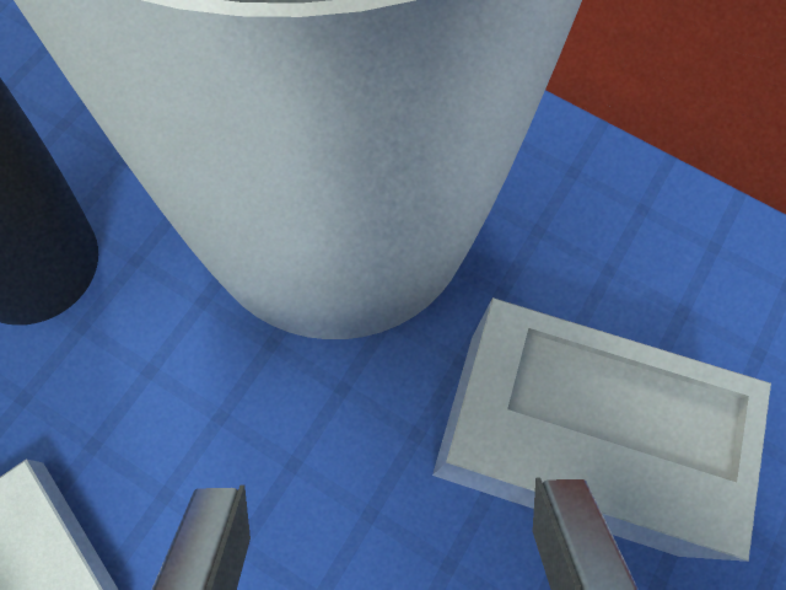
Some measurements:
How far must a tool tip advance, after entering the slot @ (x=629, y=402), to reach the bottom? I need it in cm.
about 0.5 centimetres
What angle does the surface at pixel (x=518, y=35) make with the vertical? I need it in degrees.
about 0 degrees
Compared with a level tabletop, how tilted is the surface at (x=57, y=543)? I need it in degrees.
about 0 degrees
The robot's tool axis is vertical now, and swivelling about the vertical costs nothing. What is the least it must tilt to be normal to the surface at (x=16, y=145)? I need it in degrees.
about 87 degrees
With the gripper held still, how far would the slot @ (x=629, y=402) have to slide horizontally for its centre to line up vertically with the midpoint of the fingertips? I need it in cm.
about 8.9 centimetres
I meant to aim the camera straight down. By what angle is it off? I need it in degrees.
about 20 degrees
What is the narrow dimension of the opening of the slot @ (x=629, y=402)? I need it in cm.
about 3.0 centimetres
